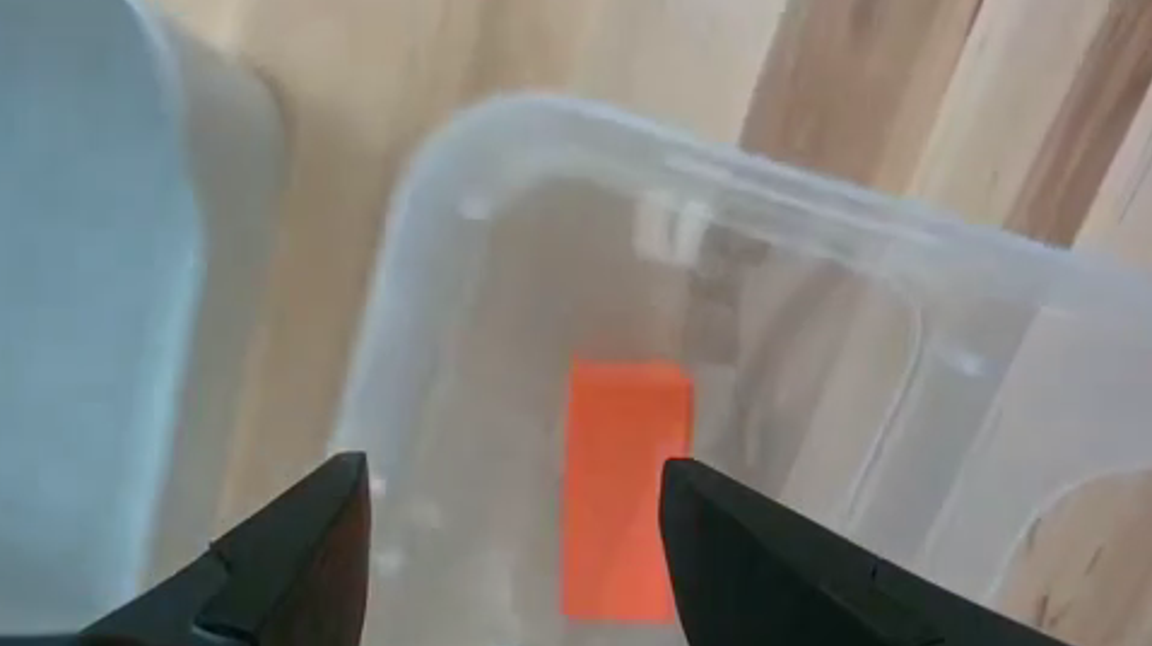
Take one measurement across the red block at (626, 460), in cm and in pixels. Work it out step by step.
Actual span ≈ 6.4 cm
Edge pixels: (617, 621), (633, 363)
Span in pixels = √((633 − 617)² + (621 − 363)²) = 258 px
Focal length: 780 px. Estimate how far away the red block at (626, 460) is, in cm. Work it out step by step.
Distance = focal length × actual span ÷ span in pixels = 780 × 6.4 ÷ 258 = 19.3 cm
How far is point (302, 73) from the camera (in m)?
0.21
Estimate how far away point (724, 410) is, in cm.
21.7
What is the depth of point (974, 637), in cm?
6.0
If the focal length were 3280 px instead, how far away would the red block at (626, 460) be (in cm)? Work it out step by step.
Distance = focal length × actual span ÷ span in pixels = 3280 × 6.4 ÷ 258 = 81.4 cm
